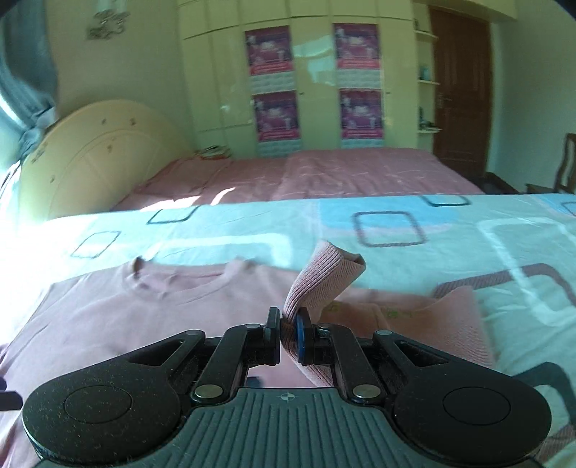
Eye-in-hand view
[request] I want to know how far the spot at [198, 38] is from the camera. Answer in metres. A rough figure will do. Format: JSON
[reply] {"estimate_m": 1.79}
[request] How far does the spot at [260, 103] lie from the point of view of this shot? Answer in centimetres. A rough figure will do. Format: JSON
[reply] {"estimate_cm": 215}
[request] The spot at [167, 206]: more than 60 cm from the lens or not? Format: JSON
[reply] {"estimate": true}
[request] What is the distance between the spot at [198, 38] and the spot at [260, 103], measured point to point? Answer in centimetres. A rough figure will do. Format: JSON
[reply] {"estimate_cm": 92}
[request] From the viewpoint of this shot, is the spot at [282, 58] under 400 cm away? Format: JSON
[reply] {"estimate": true}
